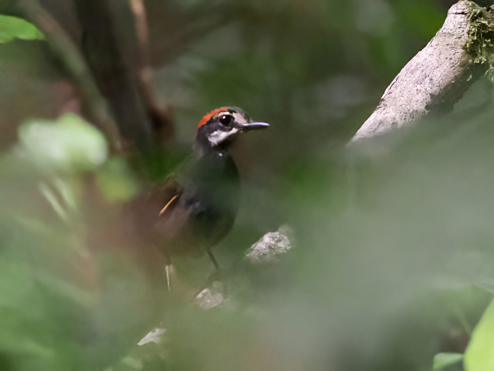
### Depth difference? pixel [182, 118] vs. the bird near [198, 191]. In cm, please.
Just about 12.0 cm.

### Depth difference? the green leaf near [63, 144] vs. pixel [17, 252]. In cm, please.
Just about 11.5 cm.

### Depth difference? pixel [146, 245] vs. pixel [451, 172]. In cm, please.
Just about 8.6 cm.

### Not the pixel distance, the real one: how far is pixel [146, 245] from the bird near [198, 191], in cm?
Just about 4.7 cm.

